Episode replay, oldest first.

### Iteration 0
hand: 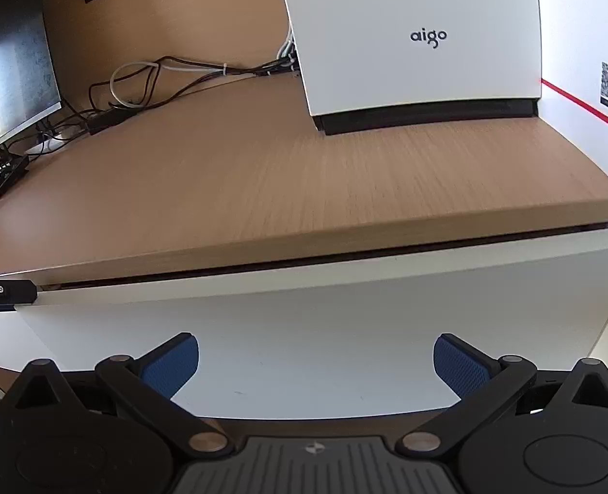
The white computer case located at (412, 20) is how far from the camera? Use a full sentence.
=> The depth of the white computer case located at (412, 20) is 0.226 meters.
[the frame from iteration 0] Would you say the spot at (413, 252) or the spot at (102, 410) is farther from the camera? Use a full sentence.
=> Of the spot at (413, 252) and the spot at (102, 410), the more distant from the viewpoint is the spot at (413, 252).

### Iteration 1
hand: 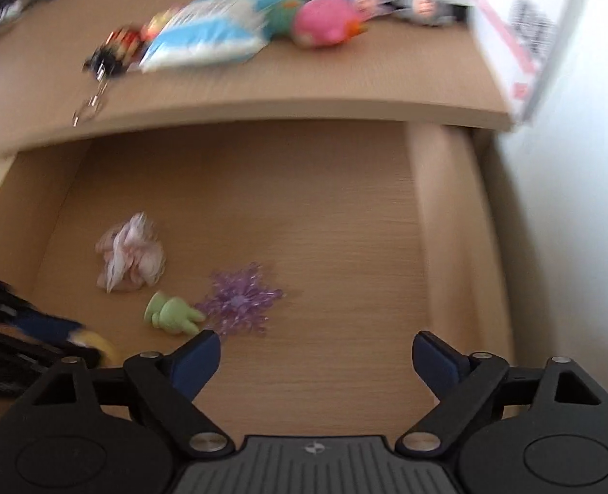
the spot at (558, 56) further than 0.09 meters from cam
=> yes
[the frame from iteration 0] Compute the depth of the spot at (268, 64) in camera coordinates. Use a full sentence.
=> The estimated depth of the spot at (268, 64) from the camera is 0.616 meters.
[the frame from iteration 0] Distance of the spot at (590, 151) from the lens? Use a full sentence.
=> Looking through the camera, the spot at (590, 151) is about 0.183 meters away.

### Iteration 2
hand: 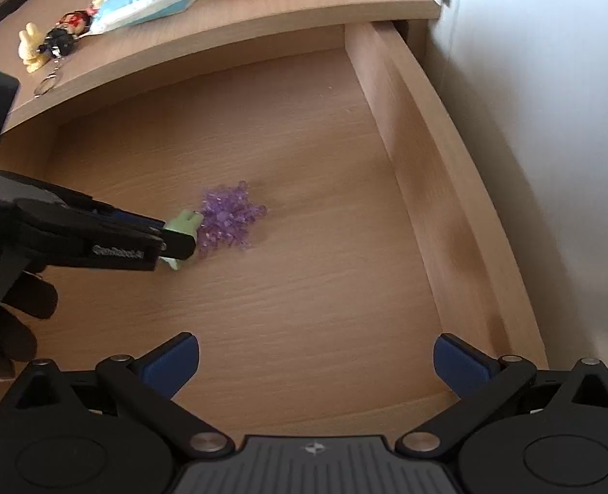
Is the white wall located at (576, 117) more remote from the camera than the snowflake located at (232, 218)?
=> no
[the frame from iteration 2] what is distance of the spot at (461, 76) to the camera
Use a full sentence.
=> The photo places the spot at (461, 76) at a depth of 0.221 meters.

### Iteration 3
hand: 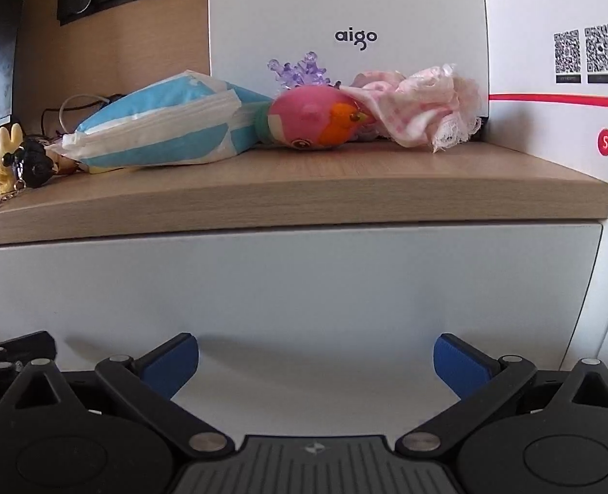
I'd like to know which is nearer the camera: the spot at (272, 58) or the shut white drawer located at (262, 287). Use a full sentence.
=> Between the shut white drawer located at (262, 287) and the spot at (272, 58), the nearer to the camera turns out to be the shut white drawer located at (262, 287).
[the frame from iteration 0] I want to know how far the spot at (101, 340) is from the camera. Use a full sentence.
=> The camera is separated from the spot at (101, 340) by 0.230 meters.
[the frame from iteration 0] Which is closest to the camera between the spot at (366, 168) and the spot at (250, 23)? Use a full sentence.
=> Between the spot at (366, 168) and the spot at (250, 23), the one closer to the camera is the spot at (366, 168).
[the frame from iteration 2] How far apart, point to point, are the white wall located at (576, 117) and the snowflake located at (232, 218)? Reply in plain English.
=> Straight-line distance, the white wall located at (576, 117) to the snowflake located at (232, 218): 0.211 meters.
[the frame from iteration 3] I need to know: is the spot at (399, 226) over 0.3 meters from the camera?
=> no
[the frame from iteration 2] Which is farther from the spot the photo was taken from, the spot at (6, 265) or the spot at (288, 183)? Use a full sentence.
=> When the spot at (6, 265) and the spot at (288, 183) are compared by camera distance, the farther is the spot at (288, 183).
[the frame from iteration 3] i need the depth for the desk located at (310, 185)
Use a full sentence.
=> The desk located at (310, 185) has a depth from the camera of 0.122 meters.
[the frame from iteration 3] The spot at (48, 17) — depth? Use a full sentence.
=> As far as I can tell, the spot at (48, 17) is 0.532 meters from the camera.
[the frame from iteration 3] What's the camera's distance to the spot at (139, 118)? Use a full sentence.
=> The spot at (139, 118) sits 0.140 meters from the camera.
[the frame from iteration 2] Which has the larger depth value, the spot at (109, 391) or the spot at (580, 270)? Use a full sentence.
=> From the camera's viewpoint, the farther of the spot at (109, 391) and the spot at (580, 270) is the spot at (580, 270).
